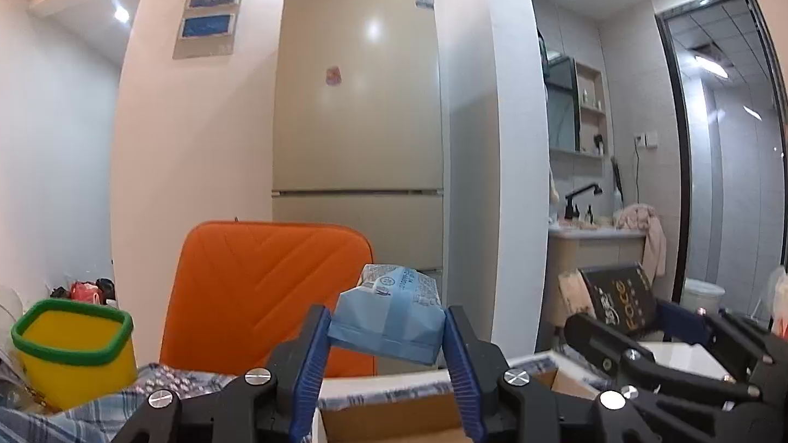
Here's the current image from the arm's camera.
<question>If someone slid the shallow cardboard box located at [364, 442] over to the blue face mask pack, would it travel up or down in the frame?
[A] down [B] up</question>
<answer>[B] up</answer>
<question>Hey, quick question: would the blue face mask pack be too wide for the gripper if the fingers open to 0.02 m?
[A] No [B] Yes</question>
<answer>[B] Yes</answer>
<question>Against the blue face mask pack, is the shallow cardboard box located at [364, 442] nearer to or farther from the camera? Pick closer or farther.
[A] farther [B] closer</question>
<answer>[A] farther</answer>
